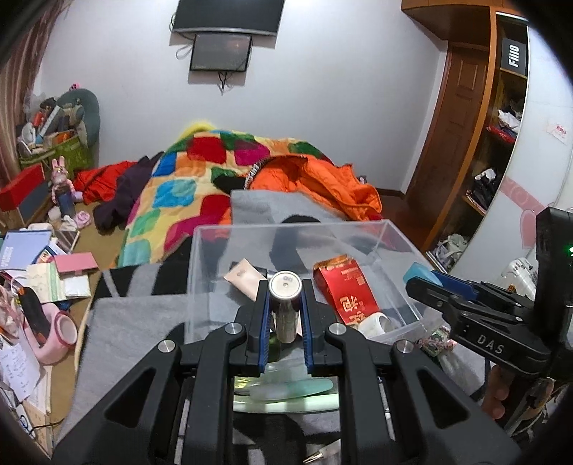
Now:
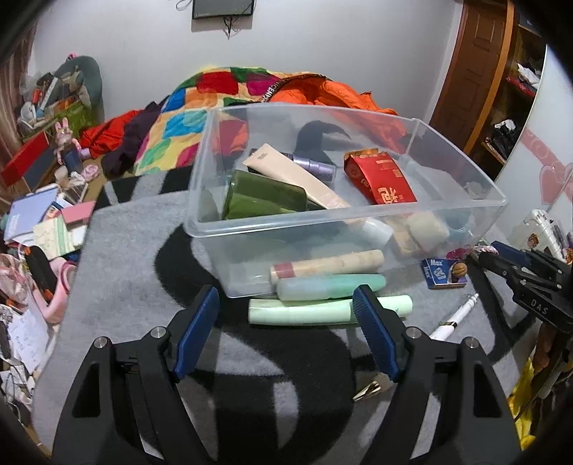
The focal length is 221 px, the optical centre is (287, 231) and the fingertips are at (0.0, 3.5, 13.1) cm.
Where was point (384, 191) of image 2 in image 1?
[345, 300]
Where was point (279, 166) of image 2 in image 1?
[254, 285]
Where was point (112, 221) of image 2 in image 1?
[115, 313]
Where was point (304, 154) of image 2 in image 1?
[278, 259]
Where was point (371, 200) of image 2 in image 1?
[333, 308]
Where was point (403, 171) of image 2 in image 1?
[368, 274]
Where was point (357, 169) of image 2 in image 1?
[323, 280]
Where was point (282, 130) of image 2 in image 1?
[260, 232]
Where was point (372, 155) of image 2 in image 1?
[338, 264]
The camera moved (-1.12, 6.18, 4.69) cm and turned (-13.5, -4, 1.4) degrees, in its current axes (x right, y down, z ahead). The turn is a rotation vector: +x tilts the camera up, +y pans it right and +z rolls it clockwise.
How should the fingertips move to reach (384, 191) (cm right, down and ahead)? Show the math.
Match in image 1: (345, 300)
Lens distortion: too large to triangulate
Depth ≈ 20.7 cm
Right of the camera ≈ 9.9 cm
Down from the camera ≈ -4.1 cm
From the fingertips = (right, down, depth) - fingertips = (9.9, -4.1, 20.7) - (0.0, 3.5, 13.1) = (9.9, -7.6, 7.6) cm
Is that point where the fingertips would close? no
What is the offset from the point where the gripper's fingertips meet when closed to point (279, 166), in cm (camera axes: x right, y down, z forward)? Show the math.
Match in image 1: (254, 285)
Lens distortion: too large to triangulate
Depth ≈ 19.2 cm
Right of the camera ≈ -0.7 cm
Down from the camera ≈ -5.8 cm
From the fingertips = (right, down, depth) - fingertips = (-0.7, -5.8, 19.2) - (0.0, 3.5, 13.1) = (-0.7, -9.3, 6.1) cm
Is that point where the fingertips would close? no
